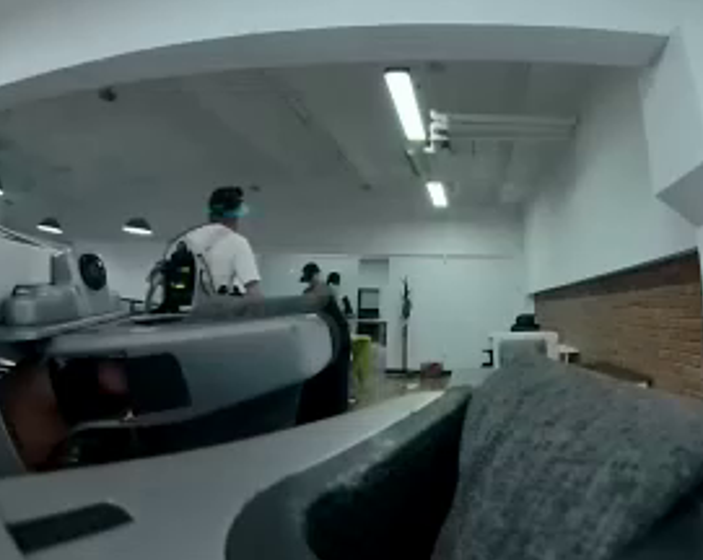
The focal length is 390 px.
- Camera-to-point at (686, 346) range?
[A] 1.60 metres
[B] 2.87 metres
- A
- How much larger is the depth of the point at (564, 185) than that of the point at (644, 320)?
[A] 1.55 metres
[B] 0.86 metres
[C] 0.48 metres
[D] 0.27 metres
- A
- Need depth of the point at (387, 32) from the camera.
[A] 11.73 metres
[B] 1.30 metres
[C] 2.71 metres
[D] 5.64 metres
- B
- Which of the point at (470, 250) and the point at (652, 364) is at the front, depth-wise?
[A] the point at (470, 250)
[B] the point at (652, 364)
- B
- how far away is the point at (652, 364) from the point at (387, 32)
[A] 1.01 metres
[B] 3.83 metres
[C] 2.46 metres
[D] 1.57 metres
- C
- Does the point at (424, 330) sit beyond the 3 metres mark from the camera?
[A] No
[B] Yes
- B
